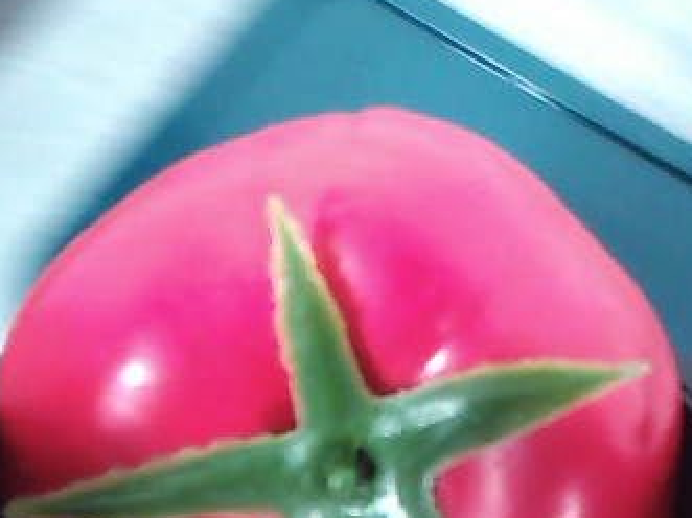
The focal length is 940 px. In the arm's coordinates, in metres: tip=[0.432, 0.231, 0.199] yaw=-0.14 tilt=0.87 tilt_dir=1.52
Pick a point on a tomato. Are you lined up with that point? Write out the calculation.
Tomato: pixel (366, 414)
Where the gripper would land if lowered straight down: (342, 367)
Error right in the picture ≈ 0.005 m
Error up in the picture ≈ -0.014 m
Picture right, in the arm's axes = (cos(yaw), sin(yaw)) = (cos(-0.14), sin(-0.14)) = (0.990, -0.140)
Picture up, in the arm's axes = (-sin(yaw), cos(yaw)) = (0.140, 0.990)
Move = error right × picture right + error up × picture up = 0.005 × (0.990, -0.140) + (-0.014) × (0.140, 0.990) = (0.003, -0.015) m
New position = tip + move = (0.432, 0.231) + (0.003, -0.015) = (0.435, 0.216) m
Length of the move = √(0.003² + (-0.015)²) = 0.015 m
Lined up (within 0.02 m)? 0.015 < 0.02, so yes
